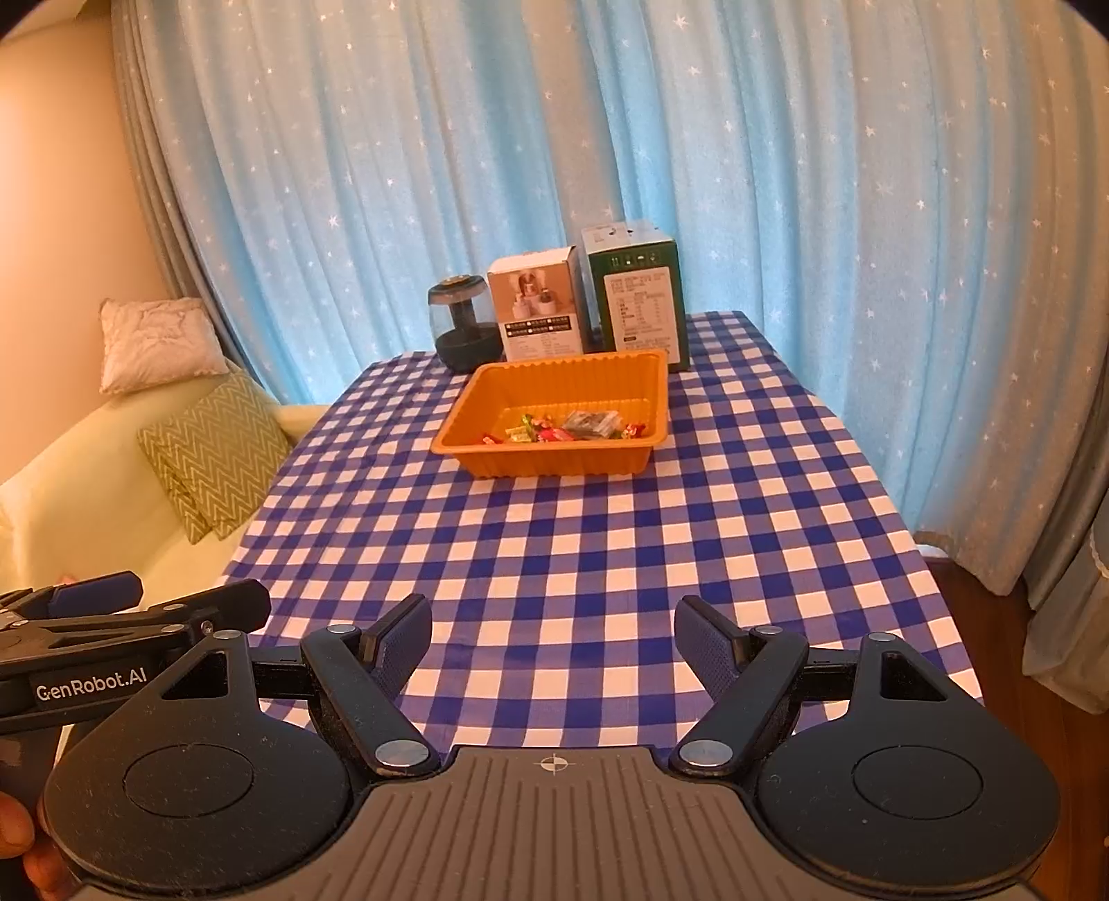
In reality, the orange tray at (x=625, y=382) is 0.28 m wide.
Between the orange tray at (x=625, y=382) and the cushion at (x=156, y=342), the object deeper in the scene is the cushion.
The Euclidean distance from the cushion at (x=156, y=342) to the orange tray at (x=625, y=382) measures 1.45 m.
